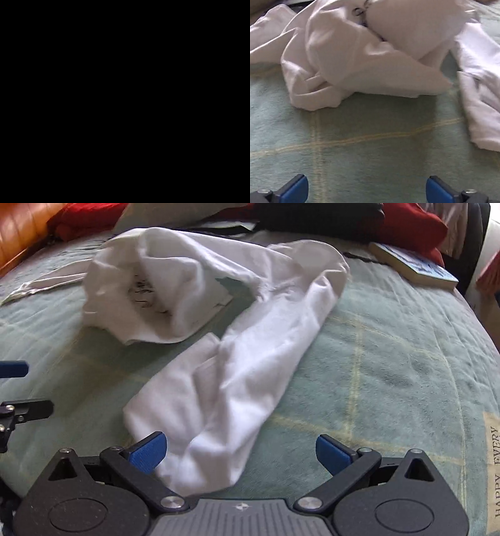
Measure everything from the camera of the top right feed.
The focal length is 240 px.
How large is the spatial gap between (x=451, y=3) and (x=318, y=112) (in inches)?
6.73

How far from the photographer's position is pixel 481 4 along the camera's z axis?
58.7 cm

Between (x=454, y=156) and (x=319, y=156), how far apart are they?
0.390 ft

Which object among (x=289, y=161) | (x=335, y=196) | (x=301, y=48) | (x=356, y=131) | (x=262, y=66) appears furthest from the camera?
(x=262, y=66)

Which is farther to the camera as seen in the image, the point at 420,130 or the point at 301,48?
the point at 301,48

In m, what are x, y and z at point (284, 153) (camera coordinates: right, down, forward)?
(-0.082, 0.046, 0.201)

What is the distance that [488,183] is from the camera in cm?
17.6

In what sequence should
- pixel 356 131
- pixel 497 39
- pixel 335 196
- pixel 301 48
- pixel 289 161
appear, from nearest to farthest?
pixel 335 196 → pixel 289 161 → pixel 356 131 → pixel 301 48 → pixel 497 39

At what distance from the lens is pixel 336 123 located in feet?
0.757

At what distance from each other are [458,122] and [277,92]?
0.209 metres

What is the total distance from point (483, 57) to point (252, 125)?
0.300m

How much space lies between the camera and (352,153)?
0.202m

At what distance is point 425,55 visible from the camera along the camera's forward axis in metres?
0.249

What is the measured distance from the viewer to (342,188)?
176 millimetres

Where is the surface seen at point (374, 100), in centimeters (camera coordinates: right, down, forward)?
(-0.1, -0.1, 25.6)

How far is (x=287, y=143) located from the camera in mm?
210

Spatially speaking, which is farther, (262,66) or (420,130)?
(262,66)

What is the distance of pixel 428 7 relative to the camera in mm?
211

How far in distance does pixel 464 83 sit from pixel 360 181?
16.8cm

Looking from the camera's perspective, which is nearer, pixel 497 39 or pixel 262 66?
pixel 262 66

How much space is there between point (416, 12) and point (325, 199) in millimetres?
184

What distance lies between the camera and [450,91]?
0.875 ft

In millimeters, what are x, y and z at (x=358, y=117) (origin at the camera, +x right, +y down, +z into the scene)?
(-16, 16, 237)
